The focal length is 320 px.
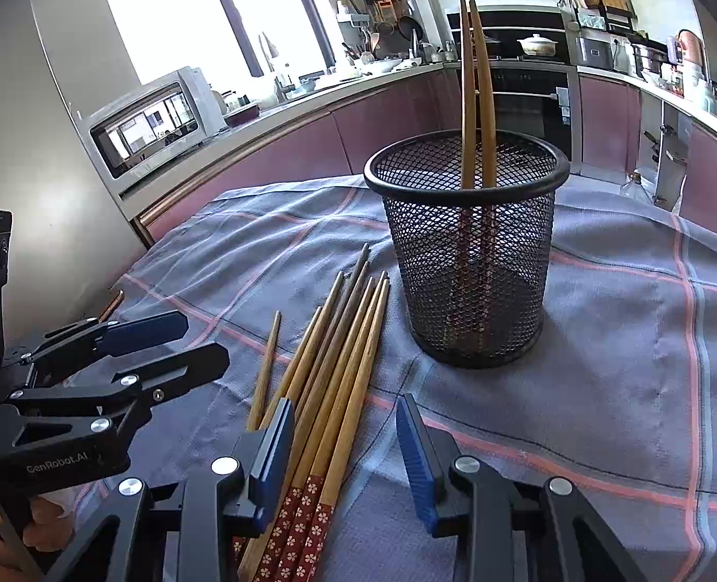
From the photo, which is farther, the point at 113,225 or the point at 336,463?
the point at 113,225

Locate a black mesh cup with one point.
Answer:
(466, 258)

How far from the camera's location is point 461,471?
0.07m

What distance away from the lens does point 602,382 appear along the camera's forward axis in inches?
4.84

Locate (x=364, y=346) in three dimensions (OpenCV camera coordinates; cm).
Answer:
(0.3, 3.2, 18.3)

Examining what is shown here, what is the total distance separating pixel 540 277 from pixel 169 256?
0.42 m

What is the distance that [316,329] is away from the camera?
20.0 cm

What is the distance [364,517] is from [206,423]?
0.11 m

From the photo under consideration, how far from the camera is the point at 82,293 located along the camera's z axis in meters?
0.39

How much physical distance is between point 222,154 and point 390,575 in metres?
0.81

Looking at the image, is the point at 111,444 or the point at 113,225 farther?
the point at 113,225

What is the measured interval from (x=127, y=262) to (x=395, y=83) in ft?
4.57

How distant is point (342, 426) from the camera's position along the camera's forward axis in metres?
0.14

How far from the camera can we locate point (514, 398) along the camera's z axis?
0.439 feet

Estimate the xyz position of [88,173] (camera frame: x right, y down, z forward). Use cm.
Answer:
(-43.4, -21.2, 36.2)

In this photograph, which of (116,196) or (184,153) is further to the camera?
(184,153)

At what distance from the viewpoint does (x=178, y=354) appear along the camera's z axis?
120 mm

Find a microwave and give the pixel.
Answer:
(154, 116)

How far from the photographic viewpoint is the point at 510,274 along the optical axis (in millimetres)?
120
